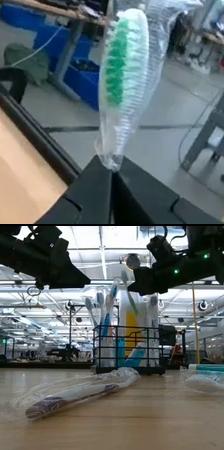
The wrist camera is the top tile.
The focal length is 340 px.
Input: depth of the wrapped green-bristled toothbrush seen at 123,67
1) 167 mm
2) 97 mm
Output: 2
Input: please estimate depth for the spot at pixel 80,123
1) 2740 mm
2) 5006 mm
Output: 1
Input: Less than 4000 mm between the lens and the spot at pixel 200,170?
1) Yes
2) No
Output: 1
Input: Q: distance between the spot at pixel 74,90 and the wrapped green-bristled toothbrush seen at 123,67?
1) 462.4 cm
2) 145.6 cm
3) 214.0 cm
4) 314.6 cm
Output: 4
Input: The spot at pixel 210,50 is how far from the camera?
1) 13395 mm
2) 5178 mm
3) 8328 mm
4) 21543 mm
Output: 2
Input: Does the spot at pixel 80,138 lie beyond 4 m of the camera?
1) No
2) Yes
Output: 1
